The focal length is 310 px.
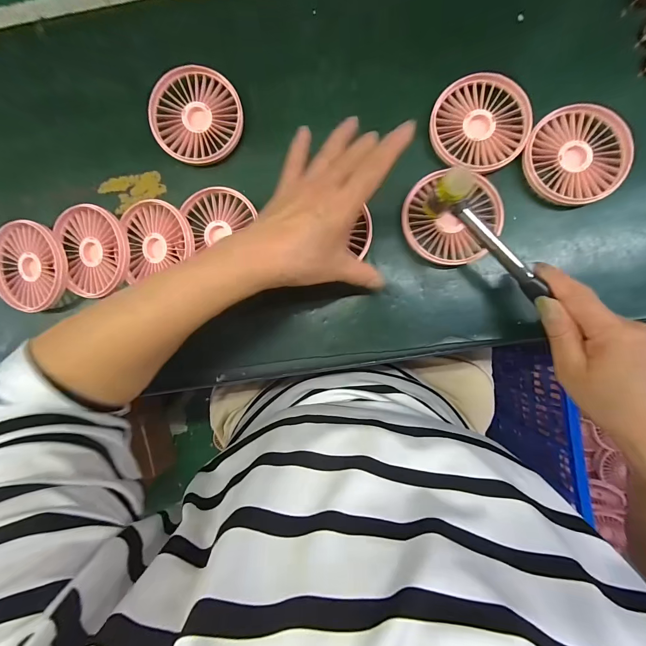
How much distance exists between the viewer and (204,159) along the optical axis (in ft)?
1.035

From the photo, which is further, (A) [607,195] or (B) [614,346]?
(A) [607,195]

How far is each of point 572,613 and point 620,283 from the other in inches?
10.45

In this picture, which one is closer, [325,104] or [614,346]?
[614,346]

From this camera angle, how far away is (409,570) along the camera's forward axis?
159mm

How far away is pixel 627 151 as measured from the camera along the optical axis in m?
0.281

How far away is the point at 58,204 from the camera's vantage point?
12.92 inches

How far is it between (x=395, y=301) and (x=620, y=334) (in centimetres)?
16.6

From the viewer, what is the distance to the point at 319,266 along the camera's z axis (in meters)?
0.236

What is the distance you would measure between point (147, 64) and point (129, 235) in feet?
0.567

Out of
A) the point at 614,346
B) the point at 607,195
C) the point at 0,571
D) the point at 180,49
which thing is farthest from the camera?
the point at 180,49

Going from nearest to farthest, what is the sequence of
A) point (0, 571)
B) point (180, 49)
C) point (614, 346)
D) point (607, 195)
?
point (0, 571)
point (614, 346)
point (607, 195)
point (180, 49)

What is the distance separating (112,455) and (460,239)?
1.094 feet

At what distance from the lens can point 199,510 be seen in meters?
0.207

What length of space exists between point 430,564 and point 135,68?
475mm

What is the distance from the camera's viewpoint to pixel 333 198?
22.8cm

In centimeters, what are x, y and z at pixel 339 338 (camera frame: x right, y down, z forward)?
(1.7, 1.6, 30.9)

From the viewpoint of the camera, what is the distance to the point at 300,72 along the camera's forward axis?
0.318 m

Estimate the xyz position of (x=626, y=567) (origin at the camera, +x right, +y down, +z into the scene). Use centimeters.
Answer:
(19.1, 15.4, 19.8)

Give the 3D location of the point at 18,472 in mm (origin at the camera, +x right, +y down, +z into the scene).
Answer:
(-167, 82, 172)

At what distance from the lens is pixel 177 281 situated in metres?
0.209

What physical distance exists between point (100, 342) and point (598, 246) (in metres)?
0.425

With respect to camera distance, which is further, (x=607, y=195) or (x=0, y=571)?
(x=607, y=195)
